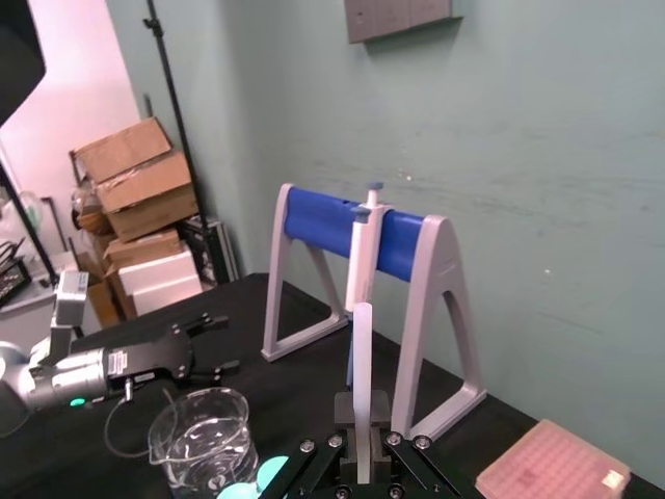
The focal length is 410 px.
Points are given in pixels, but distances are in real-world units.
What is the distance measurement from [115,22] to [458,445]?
2637 mm

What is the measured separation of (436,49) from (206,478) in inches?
29.62

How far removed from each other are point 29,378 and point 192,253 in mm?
1512

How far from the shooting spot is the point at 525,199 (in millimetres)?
702

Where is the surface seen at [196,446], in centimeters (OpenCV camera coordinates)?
(-14.2, 19.3, 41.3)

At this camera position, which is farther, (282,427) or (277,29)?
(277,29)

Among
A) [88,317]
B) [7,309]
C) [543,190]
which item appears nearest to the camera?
[543,190]

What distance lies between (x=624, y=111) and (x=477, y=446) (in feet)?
1.58

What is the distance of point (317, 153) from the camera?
1.13 metres

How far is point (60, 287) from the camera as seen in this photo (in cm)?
38.7

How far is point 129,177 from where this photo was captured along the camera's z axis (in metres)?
1.70

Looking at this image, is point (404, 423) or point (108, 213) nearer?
point (404, 423)

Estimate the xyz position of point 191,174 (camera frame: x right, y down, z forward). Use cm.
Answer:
(-43.2, -24.5, 121.9)

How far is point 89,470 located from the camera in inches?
19.60

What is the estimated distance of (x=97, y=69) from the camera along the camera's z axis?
87.49 inches

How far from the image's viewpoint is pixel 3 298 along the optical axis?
1158mm

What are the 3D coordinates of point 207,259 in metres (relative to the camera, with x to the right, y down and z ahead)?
(-0.563, 0.014, 1.783)

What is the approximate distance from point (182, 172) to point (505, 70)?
147.5 centimetres

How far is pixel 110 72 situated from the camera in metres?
2.26

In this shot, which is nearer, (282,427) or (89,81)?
(282,427)

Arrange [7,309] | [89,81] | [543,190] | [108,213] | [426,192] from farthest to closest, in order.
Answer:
[89,81] → [108,213] → [7,309] → [426,192] → [543,190]

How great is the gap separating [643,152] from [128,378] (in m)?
0.72

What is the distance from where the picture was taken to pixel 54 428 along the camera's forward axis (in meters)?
0.57
